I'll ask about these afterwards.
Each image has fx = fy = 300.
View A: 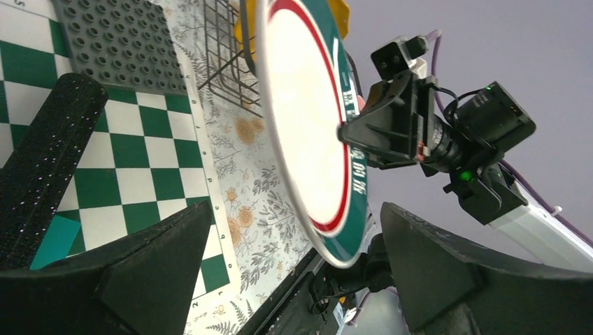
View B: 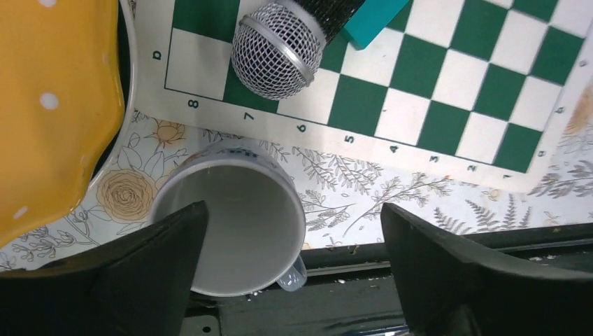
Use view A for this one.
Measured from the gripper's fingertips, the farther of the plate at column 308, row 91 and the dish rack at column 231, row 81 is the dish rack.
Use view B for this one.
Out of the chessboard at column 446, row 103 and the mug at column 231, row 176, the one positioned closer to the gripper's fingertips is the mug.
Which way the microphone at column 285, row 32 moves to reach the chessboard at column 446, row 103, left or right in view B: right.
